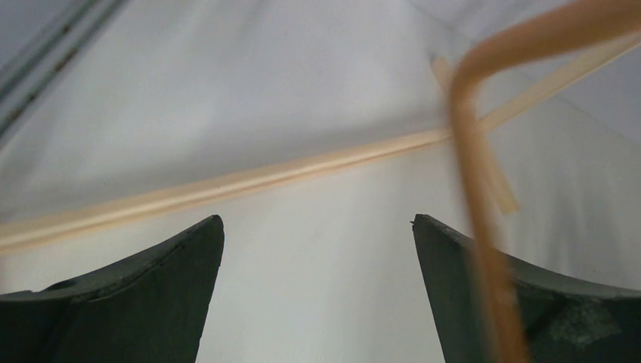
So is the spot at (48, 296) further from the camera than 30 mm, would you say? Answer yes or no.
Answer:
yes
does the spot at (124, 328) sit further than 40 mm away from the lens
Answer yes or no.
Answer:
yes
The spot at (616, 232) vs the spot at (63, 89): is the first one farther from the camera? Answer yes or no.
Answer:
yes
